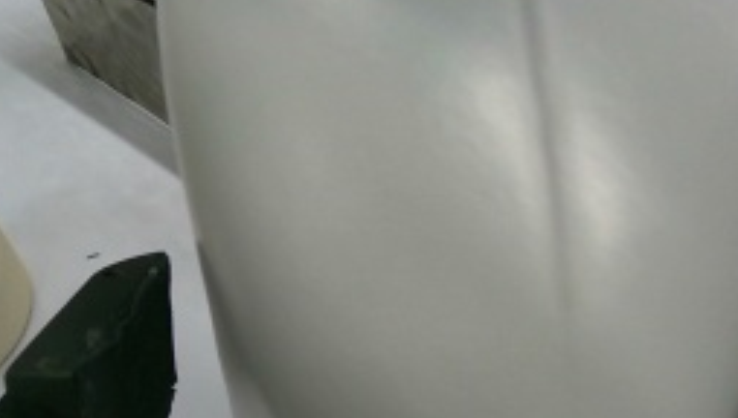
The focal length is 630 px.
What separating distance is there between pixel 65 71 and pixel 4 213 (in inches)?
3.87

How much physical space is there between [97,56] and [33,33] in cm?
7.6

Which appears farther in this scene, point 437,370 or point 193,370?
point 193,370

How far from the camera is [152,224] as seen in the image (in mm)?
276

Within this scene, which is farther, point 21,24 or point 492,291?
point 21,24

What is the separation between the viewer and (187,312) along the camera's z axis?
0.250 metres

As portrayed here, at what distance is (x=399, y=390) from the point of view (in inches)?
2.87

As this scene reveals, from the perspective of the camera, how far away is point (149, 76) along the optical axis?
29.3 centimetres

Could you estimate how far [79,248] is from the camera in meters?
0.266

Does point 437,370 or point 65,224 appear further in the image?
point 65,224

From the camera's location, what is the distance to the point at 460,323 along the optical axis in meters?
0.073

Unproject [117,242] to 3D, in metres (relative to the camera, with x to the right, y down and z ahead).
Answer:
(-0.110, 0.015, 0.269)

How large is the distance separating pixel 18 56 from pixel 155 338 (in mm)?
322

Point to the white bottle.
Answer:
(486,245)

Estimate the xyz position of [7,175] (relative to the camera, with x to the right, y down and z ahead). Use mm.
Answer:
(-173, -16, 290)

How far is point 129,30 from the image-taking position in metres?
0.274

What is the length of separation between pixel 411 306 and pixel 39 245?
0.244 meters

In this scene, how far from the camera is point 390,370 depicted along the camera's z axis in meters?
0.073
